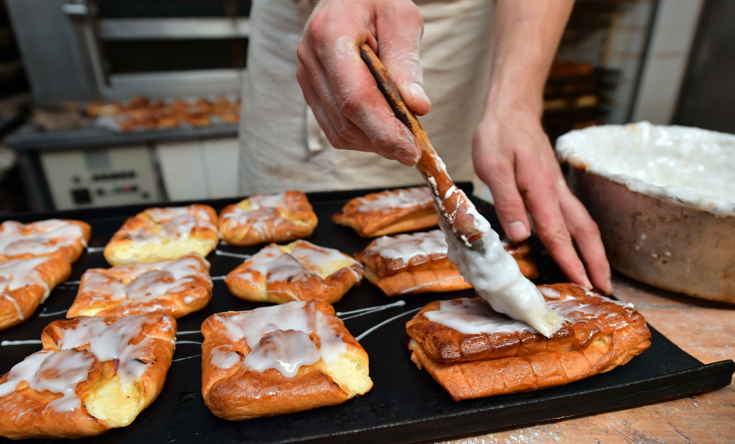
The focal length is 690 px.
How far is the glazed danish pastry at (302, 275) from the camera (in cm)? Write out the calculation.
Edge pixels: (227, 274), (363, 274)
Real span ≈ 11.2 cm
Span in pixels = 363 - 227 = 136 px
Distance from the camera = focal length × real span / span in pixels = 690 × 11.2 / 136 = 56.8 cm
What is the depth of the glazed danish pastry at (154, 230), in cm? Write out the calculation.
Edge pixels: (105, 248), (219, 237)
Real span ≈ 10.7 cm
Span in pixels = √((219 - 105)² + (248 - 237)²) = 115 px
Distance from the camera = focal length × real span / span in pixels = 690 × 10.7 / 115 = 64.2 cm
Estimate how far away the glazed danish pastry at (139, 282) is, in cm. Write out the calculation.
Edge pixels: (68, 308), (212, 287)
Real span ≈ 11.8 cm
Span in pixels = √((212 - 68)² + (308 - 287)²) = 146 px
Distance from the camera = focal length × real span / span in pixels = 690 × 11.8 / 146 = 55.8 cm
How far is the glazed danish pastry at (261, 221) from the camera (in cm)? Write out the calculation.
Edge pixels: (217, 225), (314, 212)
Real span ≈ 9.4 cm
Span in pixels = √((314 - 217)² + (225 - 212)²) = 98 px
Distance from the camera = focal length × real span / span in pixels = 690 × 9.4 / 98 = 66.2 cm
